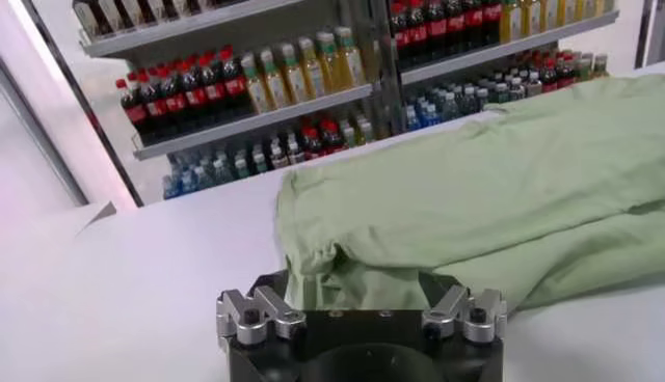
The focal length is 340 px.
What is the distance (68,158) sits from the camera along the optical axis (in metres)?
1.84

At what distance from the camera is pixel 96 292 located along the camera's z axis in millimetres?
336

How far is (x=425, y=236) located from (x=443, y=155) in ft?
0.52

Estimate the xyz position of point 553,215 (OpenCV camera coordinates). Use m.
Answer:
(0.178, 0.015, 0.275)

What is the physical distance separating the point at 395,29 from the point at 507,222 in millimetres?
1102

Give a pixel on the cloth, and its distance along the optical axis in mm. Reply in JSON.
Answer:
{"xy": [488, 209], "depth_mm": 300}

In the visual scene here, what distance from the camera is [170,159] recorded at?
1551mm

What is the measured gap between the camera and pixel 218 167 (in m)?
1.31

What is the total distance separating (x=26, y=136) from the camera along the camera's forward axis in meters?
1.73

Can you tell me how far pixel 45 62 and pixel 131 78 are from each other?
81.6 centimetres

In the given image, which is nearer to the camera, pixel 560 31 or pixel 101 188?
pixel 560 31

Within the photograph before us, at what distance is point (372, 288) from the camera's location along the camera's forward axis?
0.26m

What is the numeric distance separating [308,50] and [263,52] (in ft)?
0.53

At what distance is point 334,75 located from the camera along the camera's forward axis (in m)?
1.24

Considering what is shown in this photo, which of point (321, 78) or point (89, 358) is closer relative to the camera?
point (89, 358)

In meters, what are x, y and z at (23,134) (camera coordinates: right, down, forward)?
(-1.568, -0.315, 1.722)

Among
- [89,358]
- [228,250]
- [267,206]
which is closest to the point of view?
[89,358]

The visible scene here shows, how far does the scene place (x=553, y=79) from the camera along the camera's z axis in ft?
4.41
